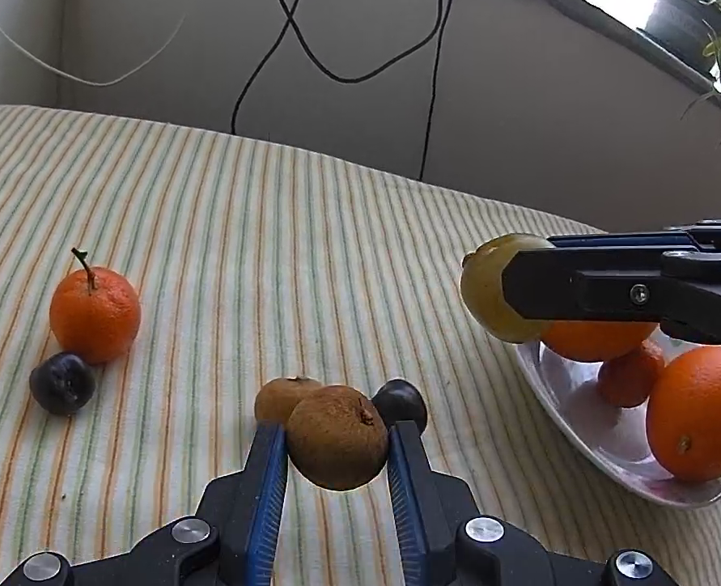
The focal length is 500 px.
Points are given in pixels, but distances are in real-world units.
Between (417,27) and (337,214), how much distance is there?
27.6 cm

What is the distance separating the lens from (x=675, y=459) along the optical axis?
0.603 feet

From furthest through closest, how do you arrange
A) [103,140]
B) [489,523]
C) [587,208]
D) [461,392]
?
[587,208], [103,140], [461,392], [489,523]

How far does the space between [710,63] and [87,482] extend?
2.452 feet

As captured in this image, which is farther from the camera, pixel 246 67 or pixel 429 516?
pixel 246 67

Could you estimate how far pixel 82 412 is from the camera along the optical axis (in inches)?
6.15

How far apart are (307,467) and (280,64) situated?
0.443 meters

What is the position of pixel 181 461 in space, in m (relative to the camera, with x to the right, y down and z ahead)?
(-0.062, 0.058, 0.157)

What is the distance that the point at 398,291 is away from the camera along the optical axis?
0.265 metres

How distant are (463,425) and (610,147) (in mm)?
513

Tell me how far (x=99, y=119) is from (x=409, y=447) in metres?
0.313

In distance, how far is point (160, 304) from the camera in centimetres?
20.5

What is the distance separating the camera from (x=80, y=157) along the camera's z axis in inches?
10.26

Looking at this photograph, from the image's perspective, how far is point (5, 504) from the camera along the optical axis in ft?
0.390

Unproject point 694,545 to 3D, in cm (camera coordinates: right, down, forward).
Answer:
(17.8, 13.0, 19.2)

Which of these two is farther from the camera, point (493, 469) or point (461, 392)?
point (461, 392)

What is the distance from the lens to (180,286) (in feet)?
0.711

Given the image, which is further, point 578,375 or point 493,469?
point 578,375

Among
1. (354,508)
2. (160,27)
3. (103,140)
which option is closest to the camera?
(354,508)

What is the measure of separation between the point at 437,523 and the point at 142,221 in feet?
0.717

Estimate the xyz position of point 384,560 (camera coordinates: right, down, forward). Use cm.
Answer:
(0.9, 9.1, 15.3)

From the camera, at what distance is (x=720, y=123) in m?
0.549

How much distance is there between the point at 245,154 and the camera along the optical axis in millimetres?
315
